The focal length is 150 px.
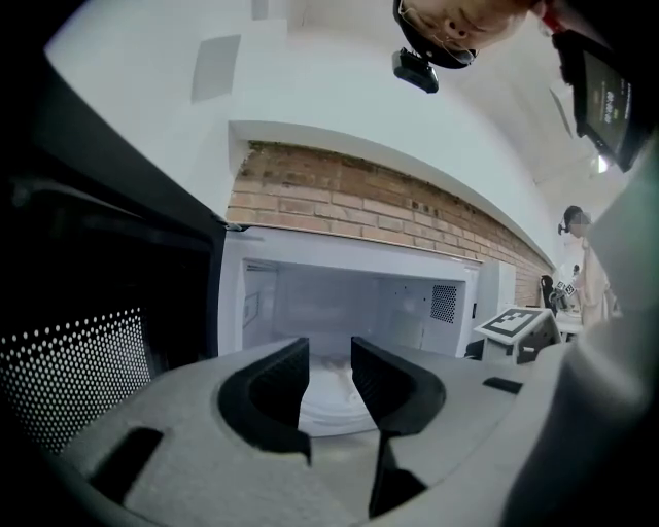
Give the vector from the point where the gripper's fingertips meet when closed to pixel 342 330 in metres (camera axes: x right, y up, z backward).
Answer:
(0.030, -0.141, -0.308)

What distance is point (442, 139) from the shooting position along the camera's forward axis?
1.566 feet

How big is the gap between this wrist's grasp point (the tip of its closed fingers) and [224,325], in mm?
100

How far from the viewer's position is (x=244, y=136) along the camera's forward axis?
41.2 cm

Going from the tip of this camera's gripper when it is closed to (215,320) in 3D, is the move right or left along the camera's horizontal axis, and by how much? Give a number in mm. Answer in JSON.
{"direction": "left", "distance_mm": 102}

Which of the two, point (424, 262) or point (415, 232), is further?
point (415, 232)

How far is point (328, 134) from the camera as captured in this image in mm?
414

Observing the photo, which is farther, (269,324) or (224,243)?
(269,324)

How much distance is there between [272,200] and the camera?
19.42 inches

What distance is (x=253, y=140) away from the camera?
43.8 cm

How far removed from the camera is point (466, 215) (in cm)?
69.7

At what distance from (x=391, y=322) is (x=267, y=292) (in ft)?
1.011

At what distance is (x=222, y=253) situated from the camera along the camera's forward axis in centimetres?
11.6

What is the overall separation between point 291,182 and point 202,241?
51.0 centimetres

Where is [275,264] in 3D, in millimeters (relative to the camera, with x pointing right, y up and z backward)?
(-52, -1, -146)

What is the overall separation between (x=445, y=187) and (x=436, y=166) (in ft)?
0.578

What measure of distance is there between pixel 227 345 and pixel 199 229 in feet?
0.345

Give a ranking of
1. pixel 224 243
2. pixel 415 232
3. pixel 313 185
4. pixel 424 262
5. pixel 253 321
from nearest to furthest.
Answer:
pixel 224 243
pixel 424 262
pixel 253 321
pixel 313 185
pixel 415 232

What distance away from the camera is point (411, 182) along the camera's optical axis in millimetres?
620

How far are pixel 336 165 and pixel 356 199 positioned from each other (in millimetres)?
162

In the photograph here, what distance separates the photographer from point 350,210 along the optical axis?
0.547 metres

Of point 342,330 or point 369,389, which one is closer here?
point 369,389

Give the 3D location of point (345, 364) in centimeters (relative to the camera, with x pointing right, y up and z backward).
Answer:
(3.2, -19.7, -26.6)

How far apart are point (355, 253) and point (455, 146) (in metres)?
0.842

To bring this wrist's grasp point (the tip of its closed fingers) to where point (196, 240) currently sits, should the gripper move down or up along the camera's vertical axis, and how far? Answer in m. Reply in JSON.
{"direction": "up", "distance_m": 0.067}

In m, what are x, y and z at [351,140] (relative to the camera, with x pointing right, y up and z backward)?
(0.075, 0.403, -0.432)

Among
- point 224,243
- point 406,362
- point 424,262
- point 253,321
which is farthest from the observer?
point 253,321
